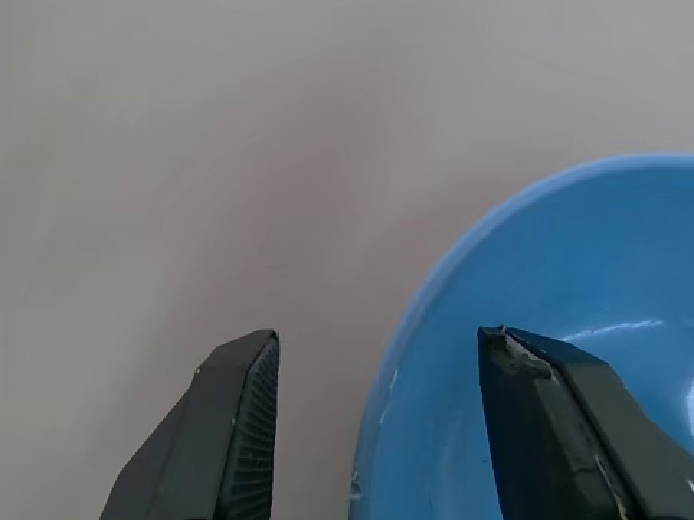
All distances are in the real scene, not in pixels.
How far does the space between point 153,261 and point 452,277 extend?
9.1 cm

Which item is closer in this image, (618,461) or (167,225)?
(618,461)

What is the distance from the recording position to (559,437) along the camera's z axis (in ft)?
0.219

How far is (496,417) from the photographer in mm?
89

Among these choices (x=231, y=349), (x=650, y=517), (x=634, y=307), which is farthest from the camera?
(x=634, y=307)

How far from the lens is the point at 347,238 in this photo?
0.155m

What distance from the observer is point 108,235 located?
0.503ft

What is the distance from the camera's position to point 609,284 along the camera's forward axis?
0.123 meters

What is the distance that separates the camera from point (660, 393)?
0.434 ft

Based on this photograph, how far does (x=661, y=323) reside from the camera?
13.1 centimetres

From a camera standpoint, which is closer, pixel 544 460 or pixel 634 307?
pixel 544 460

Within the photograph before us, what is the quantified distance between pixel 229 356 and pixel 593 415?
49 mm

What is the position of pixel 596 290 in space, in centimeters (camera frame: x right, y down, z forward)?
(5.3, 0.7, 12.3)

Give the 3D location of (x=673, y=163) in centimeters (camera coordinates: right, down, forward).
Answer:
(5.9, -1.8, 10.6)

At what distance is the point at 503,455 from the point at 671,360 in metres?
0.071

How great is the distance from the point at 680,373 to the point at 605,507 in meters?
0.090

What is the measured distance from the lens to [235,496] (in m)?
0.063

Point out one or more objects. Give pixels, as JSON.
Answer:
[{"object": "blue bowl", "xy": [657, 285]}]
